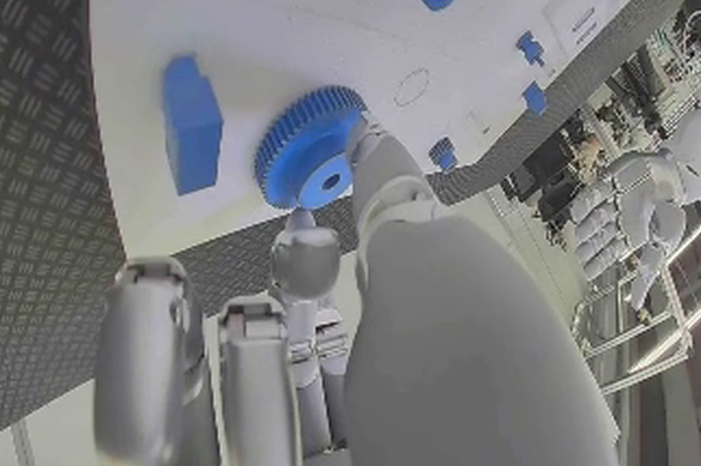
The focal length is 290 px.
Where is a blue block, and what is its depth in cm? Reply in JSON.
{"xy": [194, 120], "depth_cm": 6.0}
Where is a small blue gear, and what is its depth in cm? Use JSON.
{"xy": [303, 162], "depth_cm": 11.8}
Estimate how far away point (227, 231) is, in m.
0.15
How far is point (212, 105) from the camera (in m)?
0.06
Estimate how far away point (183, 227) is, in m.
0.12
